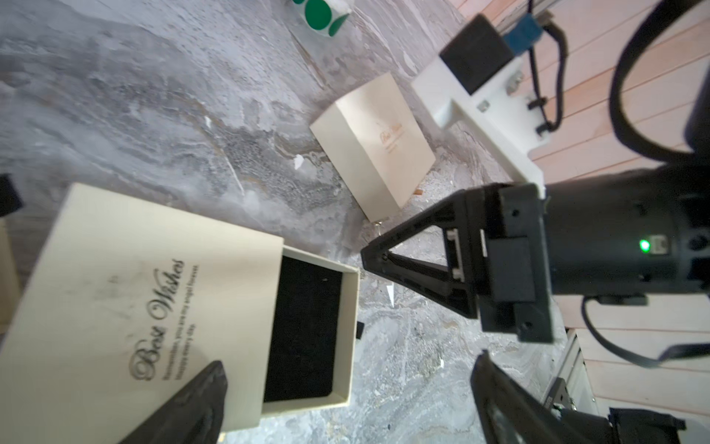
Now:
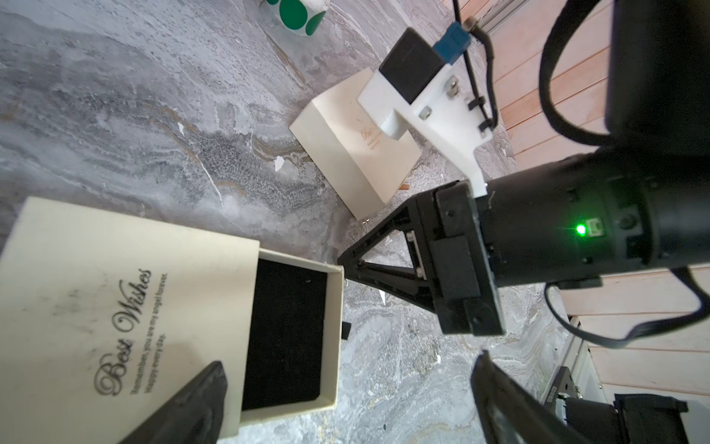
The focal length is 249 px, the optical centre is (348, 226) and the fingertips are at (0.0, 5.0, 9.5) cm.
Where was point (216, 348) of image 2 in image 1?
[241, 341]
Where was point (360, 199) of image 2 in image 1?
[375, 202]
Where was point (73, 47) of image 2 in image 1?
[110, 37]
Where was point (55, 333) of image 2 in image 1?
[97, 316]
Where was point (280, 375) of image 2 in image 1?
[296, 370]
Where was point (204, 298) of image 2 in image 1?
[232, 290]
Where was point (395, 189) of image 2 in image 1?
[410, 194]
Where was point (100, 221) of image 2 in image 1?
[138, 209]
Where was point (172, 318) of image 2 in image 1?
[201, 309]
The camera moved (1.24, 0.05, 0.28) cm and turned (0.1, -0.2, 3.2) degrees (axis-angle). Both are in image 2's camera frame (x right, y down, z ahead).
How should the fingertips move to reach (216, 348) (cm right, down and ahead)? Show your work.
Match in image 1: (241, 341)
Lens distortion: small
With the camera's turn undone = (241, 341) rotated by (-0.1, 0.2, -3.2) degrees = (249, 347)
Parallax in x = 249 - 216 = 33 px
Pixels from centre = 249 - 348 = -99 px
Depth = (focal length · move right - pixels from centre · move ahead) / parallax = (249 · 1.24 - (-99) · 0.28) / 33 = (308.76 - (-27.72)) / 33 = 336.48 / 33 = 10.2 cm
Right of the camera ≈ -5.4 cm
Down from the camera ≈ 4.7 cm
From the fingertips = (right, down, depth) - fingertips = (-5.4, 4.7, 10.2) - (0.0, 5.0, 9.5) = (-5.4, -0.3, 0.7) cm
Would closing now pinch that exact spot? no
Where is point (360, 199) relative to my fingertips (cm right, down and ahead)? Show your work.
Match in image 1: (375, 202)
Lens distortion: small
With the camera's turn undone = (375, 202) rotated by (-0.1, 0.2, -3.2) degrees = (375, 201)
Parallax in x = 375 - 360 = 15 px
Pixels from centre = 375 - 348 = 27 px
Depth = (focal length · move right - pixels from centre · move ahead) / parallax = (249 · 1.24 - 27 · 0.28) / 15 = (308.76 - 7.56) / 15 = 301.2 / 15 = 20.1 cm
Right of the camera ≈ 1.0 cm
Down from the camera ≈ -2.0 cm
From the fingertips = (right, down, depth) - fingertips = (1.0, -2.0, 20.1) - (0.0, 5.0, 9.5) = (1.0, -7.0, 10.6) cm
Would closing now pinch that exact spot? no
